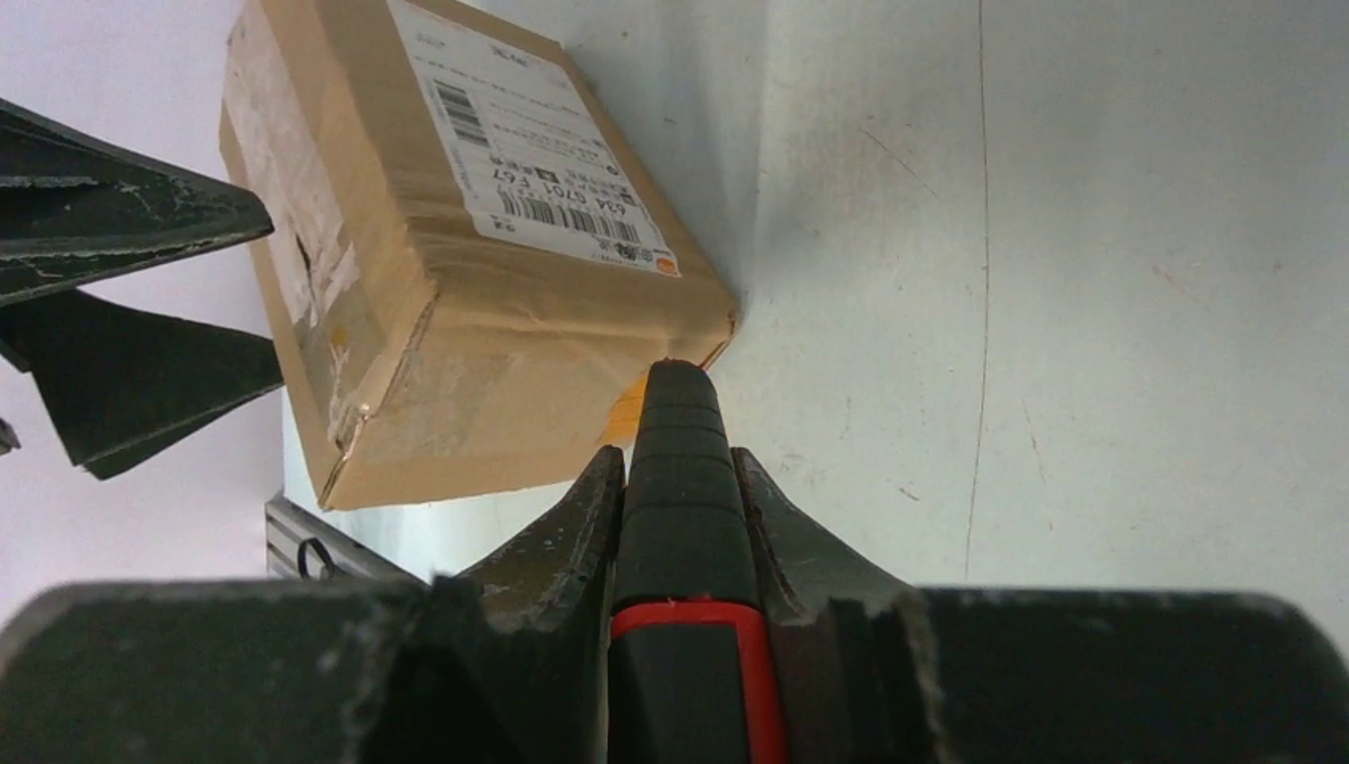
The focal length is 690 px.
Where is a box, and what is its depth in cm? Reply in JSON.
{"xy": [484, 271], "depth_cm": 17.7}
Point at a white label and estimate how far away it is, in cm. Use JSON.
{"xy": [549, 194], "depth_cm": 21.8}
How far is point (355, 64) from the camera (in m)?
0.205
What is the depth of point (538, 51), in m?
0.288
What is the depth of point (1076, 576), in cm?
16.8
